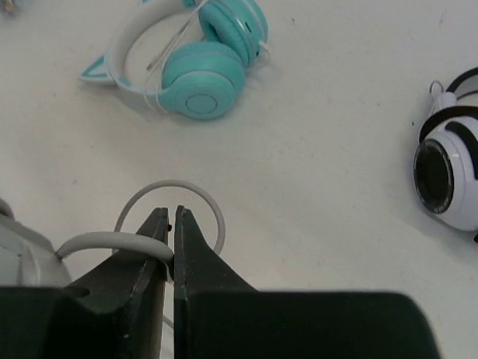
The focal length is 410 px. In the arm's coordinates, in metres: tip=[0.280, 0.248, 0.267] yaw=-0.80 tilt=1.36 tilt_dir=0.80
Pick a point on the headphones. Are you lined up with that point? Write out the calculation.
Headphones: at (202, 84)
Where the gripper would land if lowered vertically: (213, 312)
Gap right in the picture ≈ -0.003 m
Gap up in the picture ≈ 0.202 m
Picture right, in the arm's axes = (cos(yaw), sin(yaw)) = (cos(-0.80), sin(-0.80)) = (0.697, -0.717)
Picture up, in the arm's axes = (-sin(yaw), cos(yaw)) = (0.717, 0.697)
Move = gap right * picture right + gap up * picture up = -0.003 * (0.697, -0.717) + 0.202 * (0.717, 0.697) = (0.143, 0.143) m
Target = tip + move = (0.280, 0.248) + (0.143, 0.143) = (0.423, 0.391) m
Distance to move = sqrt(0.143^2 + 0.143^2) = 0.202 m
Lined up (within 0.02 m)? 0.202 >= 0.02, so no
